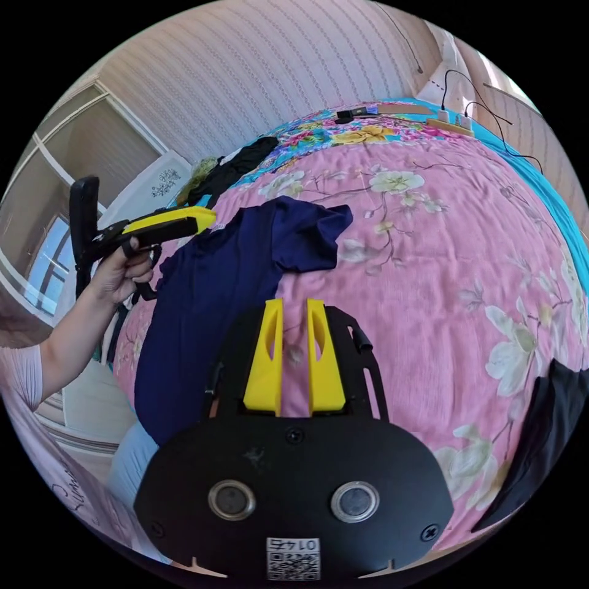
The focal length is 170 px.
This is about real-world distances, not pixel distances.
The distance of the spot at pixel (172, 383) from the spot at pixel (218, 312) is about 18.3 centimetres.
The spot at pixel (218, 312) is at a depth of 28.9 centimetres.
The spot at pixel (359, 389) appears at a camera distance of 6.1 centimetres.
Between the spot at pixel (172, 383) and the spot at pixel (363, 283), the more distant from the lens is the spot at pixel (172, 383).
Looking through the camera, the spot at pixel (313, 151) is about 42.6 centimetres away.
The nearer to the camera, of the spot at pixel (346, 231) and the spot at pixel (304, 389), is the spot at pixel (304, 389).
The spot at pixel (313, 151) and the spot at pixel (363, 283) are 51.0 centimetres apart.
